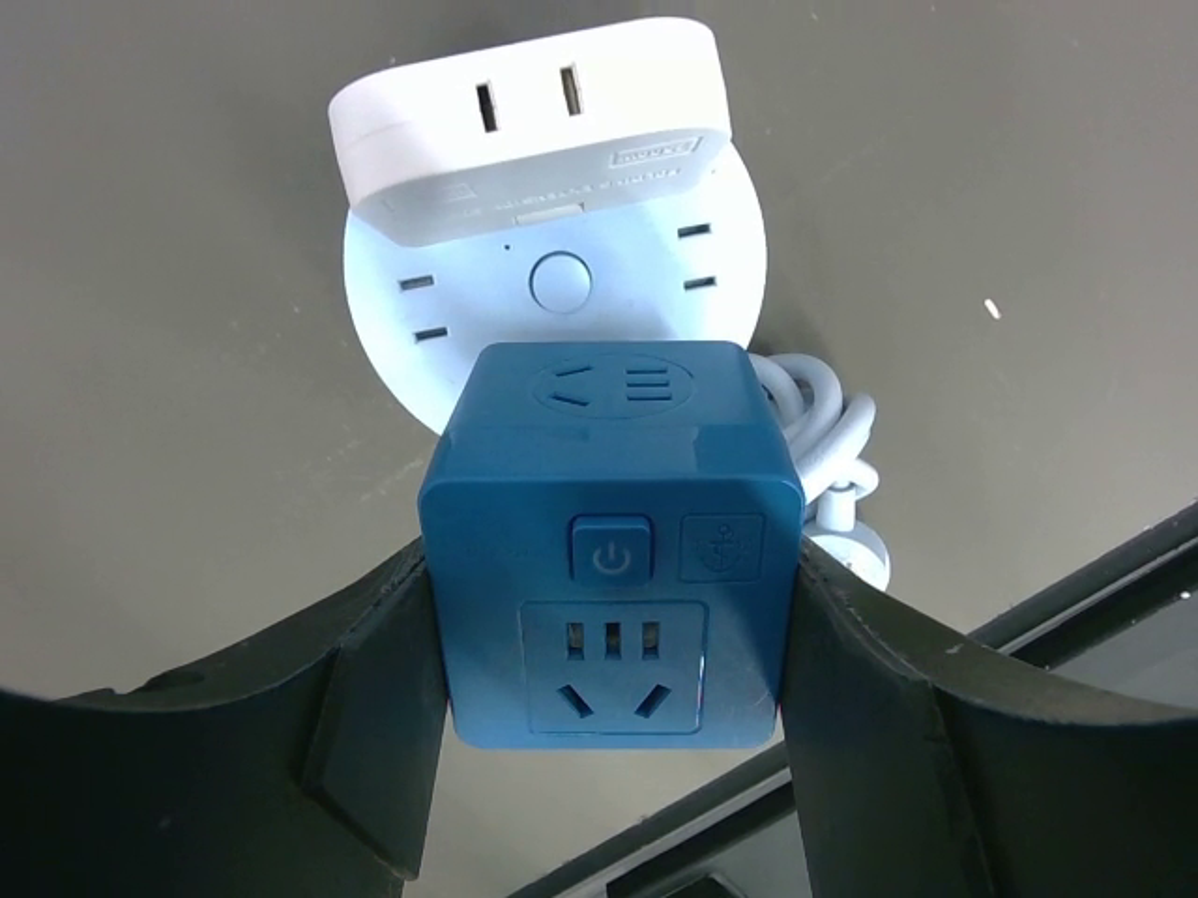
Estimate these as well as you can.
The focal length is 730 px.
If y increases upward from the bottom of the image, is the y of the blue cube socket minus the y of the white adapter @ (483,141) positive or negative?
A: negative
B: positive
A
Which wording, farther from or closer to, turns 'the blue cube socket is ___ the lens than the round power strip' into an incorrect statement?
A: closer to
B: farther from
B
